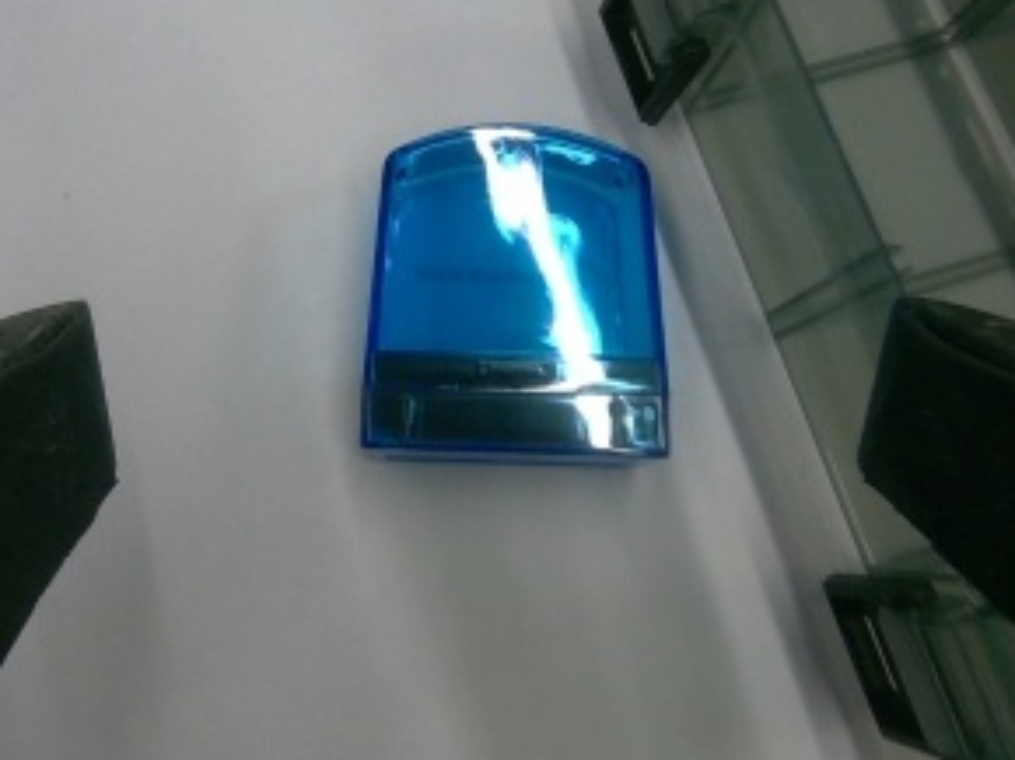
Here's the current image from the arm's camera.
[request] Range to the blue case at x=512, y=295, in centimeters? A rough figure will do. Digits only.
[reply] 13
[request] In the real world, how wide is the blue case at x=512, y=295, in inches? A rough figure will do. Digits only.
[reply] 2
